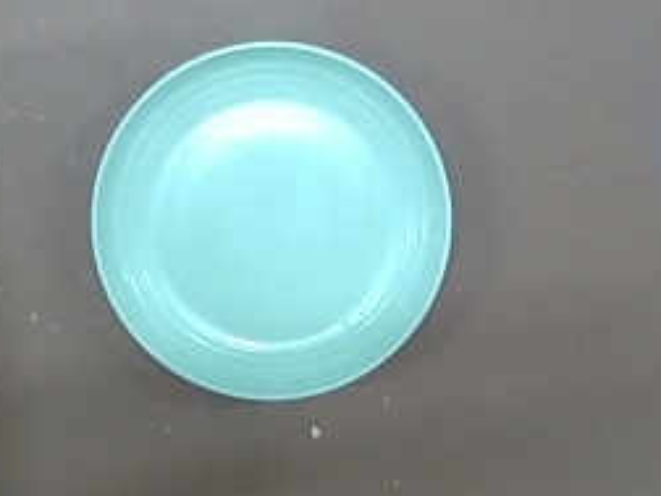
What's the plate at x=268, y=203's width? 19.9cm
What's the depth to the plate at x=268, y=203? 57.9cm
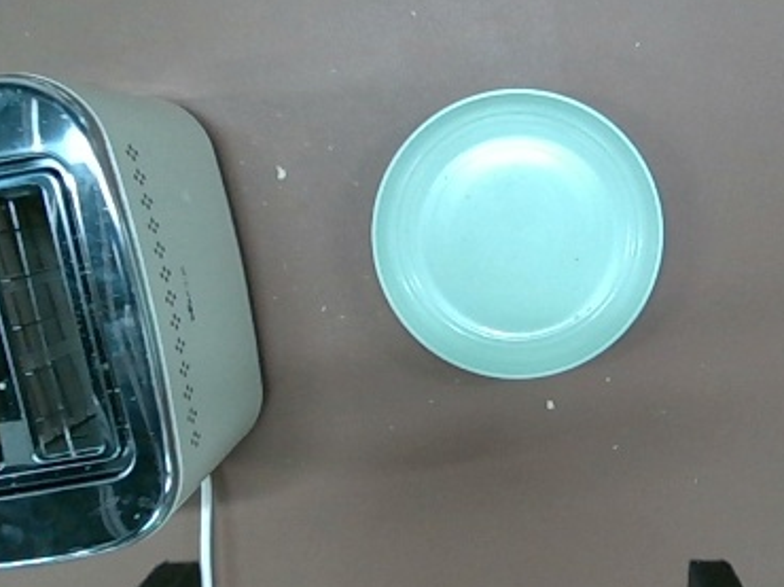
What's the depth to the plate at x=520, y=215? 57.8cm
